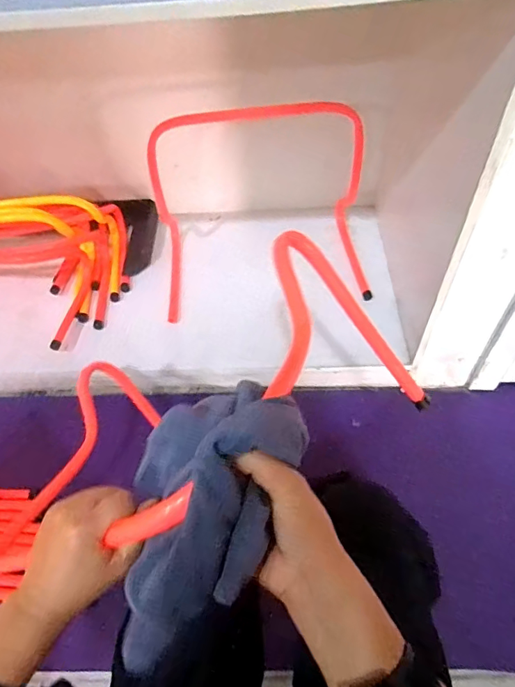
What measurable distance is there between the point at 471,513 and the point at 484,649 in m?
0.23

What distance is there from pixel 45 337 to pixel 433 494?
3.055 ft

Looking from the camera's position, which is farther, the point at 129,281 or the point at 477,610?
the point at 129,281

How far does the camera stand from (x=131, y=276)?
1198 millimetres

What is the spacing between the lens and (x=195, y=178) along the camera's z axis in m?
1.23

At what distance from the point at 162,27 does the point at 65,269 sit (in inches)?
23.71

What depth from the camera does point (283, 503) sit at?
13.26 inches

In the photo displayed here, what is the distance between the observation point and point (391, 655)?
1.010 ft

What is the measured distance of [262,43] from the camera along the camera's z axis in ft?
3.60

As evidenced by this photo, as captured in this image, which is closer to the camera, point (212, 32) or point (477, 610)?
point (477, 610)

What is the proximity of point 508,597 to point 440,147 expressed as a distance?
0.81 meters

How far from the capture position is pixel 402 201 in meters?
1.06

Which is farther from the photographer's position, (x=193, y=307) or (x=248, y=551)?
(x=193, y=307)

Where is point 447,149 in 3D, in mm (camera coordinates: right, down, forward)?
(307, -312, 751)

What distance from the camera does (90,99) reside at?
109.8 centimetres

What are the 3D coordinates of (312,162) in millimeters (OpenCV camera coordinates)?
(146, -481, 1243)

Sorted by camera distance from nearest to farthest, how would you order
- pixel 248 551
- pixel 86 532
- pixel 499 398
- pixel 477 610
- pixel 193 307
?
pixel 248 551 → pixel 86 532 → pixel 477 610 → pixel 499 398 → pixel 193 307

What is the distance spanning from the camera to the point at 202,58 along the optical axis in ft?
3.61

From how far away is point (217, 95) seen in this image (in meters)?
1.18

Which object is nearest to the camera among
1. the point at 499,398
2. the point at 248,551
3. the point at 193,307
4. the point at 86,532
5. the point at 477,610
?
the point at 248,551

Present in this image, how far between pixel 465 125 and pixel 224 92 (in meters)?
0.70

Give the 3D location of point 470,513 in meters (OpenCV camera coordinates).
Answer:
(0.417, 0.331, 0.911)

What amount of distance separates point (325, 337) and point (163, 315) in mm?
388
